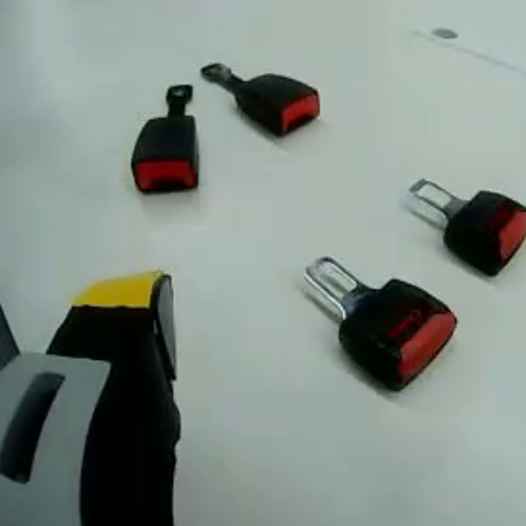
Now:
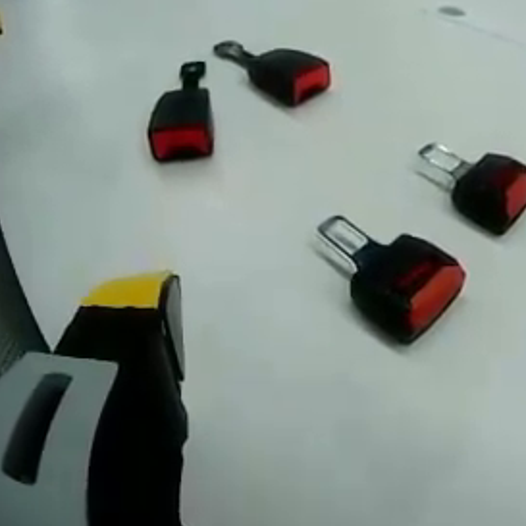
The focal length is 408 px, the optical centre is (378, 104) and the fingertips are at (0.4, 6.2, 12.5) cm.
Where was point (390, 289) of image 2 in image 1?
[380, 340]
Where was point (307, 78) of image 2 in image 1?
[295, 107]
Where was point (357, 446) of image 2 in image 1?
[351, 477]
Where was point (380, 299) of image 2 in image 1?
[370, 347]
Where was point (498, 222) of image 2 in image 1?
[491, 264]
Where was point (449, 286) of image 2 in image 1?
[439, 334]
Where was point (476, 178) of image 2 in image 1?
[470, 217]
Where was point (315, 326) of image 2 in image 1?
[303, 372]
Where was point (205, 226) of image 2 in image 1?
[190, 262]
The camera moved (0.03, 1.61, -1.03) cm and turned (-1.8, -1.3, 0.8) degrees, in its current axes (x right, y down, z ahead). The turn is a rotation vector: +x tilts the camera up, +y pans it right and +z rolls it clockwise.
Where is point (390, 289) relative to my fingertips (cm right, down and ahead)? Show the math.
In image 1: (380, 340)
Lens distortion: too large to triangulate
Depth ≈ 19.3 cm
Right of the camera ≈ 0.6 cm
Down from the camera ≈ 9.4 cm
From the fingertips = (right, down, depth) - fingertips = (0.6, 9.4, 19.3) - (0.4, 6.2, 12.5) = (0.2, 3.2, 6.8) cm
Is that point where the fingertips would close? no
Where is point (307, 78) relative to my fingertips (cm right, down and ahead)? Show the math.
In image 1: (295, 107)
Lens distortion: too large to triangulate
Depth ≈ 36.5 cm
Right of the camera = (x - centre x) · depth / focal length = (307 - 378) · 36.5 / 408 = -6.4 cm
Down from the camera = (y - centre y) · depth / focal length = (78 - 104) · 36.5 / 408 = -2.3 cm
From the fingertips = (right, down, depth) - fingertips = (-6.4, -2.3, 36.5) - (0.4, 6.2, 12.5) = (-6.8, -8.5, 24.0) cm
Is that point where the fingertips would close? no
